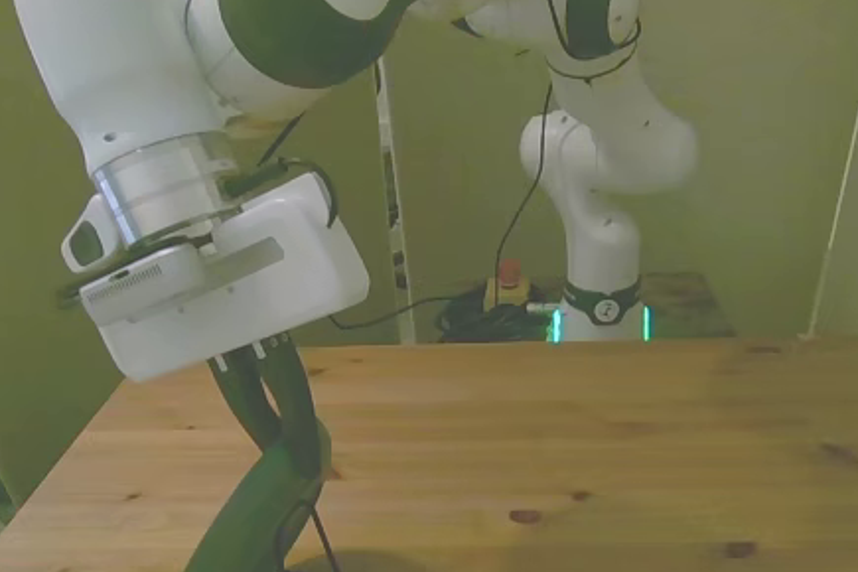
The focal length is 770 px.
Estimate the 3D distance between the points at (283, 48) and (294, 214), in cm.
9.1
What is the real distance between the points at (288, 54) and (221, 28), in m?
0.05
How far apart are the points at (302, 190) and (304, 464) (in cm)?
17.8
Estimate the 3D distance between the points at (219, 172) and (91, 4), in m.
0.10
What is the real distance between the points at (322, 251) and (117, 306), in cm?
17.0
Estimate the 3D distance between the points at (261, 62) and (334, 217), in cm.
9.8
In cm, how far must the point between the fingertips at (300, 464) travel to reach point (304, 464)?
1.8
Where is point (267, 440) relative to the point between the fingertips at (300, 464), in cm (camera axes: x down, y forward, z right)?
-1.7, -1.2, -2.0
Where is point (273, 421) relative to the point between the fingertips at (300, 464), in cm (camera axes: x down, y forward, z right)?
-3.0, -0.3, -1.8
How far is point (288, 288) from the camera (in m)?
0.46
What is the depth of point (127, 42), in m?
0.43
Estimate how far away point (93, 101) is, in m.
0.43
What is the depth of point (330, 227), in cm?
45.4
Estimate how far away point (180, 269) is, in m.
0.49
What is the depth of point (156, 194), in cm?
44.3
